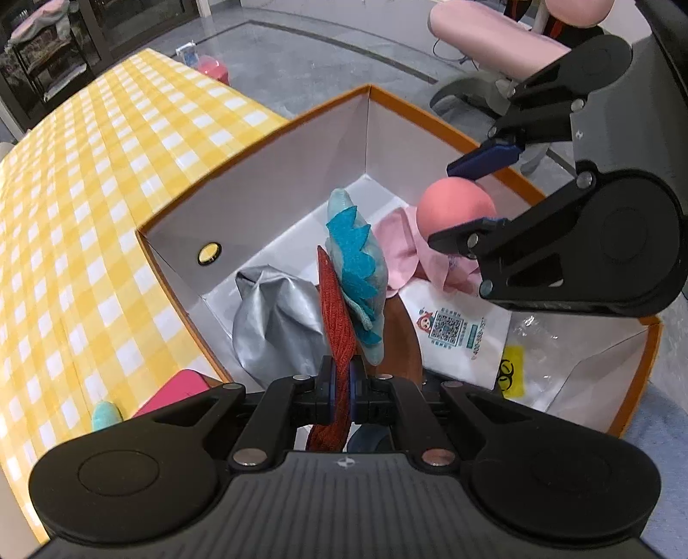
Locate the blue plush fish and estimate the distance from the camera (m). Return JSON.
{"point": [357, 267], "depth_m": 0.141}
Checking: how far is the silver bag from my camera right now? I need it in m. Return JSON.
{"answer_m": 0.207}
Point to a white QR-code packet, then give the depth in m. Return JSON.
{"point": [456, 331], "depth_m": 0.229}
